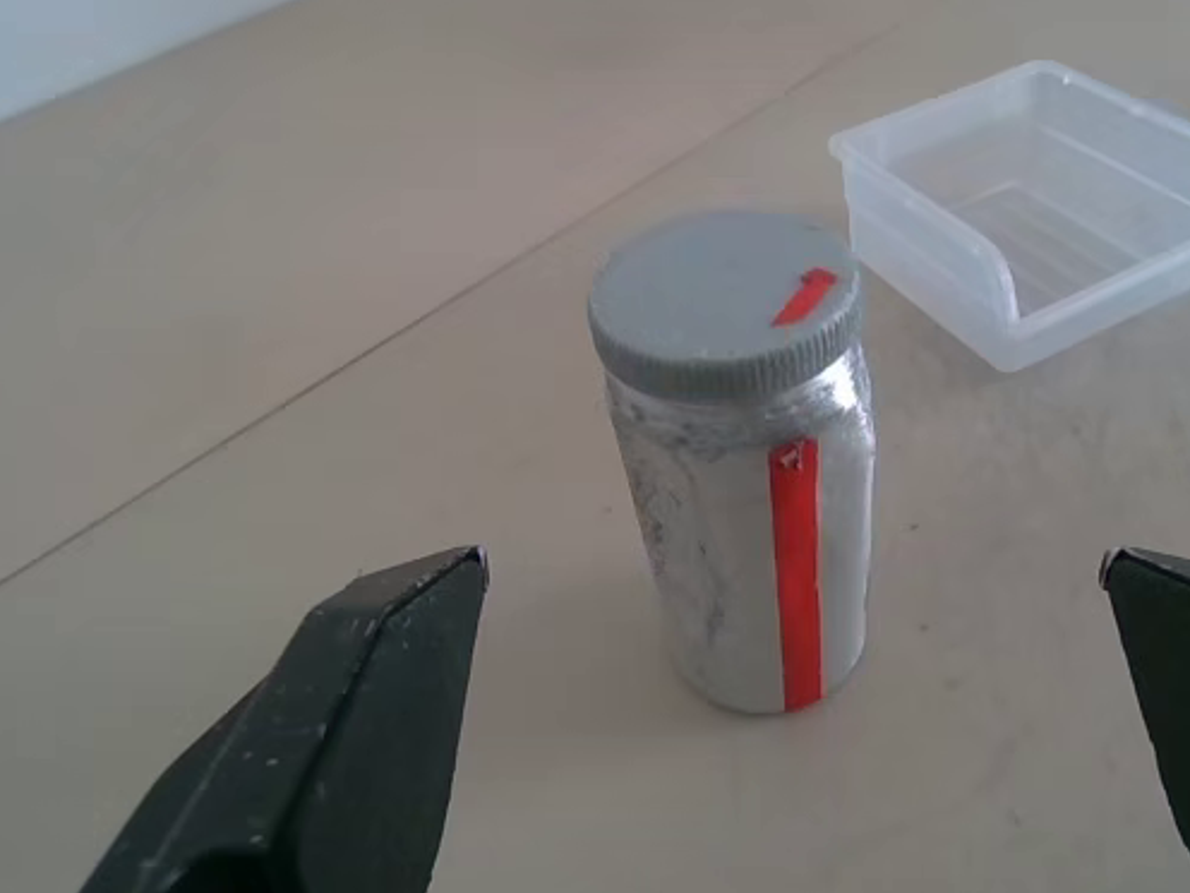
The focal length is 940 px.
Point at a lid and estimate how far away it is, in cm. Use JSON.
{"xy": [716, 306], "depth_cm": 16.6}
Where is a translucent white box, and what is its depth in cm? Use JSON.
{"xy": [1035, 202], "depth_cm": 38.2}
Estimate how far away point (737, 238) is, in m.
0.18
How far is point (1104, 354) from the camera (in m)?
0.31
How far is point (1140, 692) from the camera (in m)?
0.10
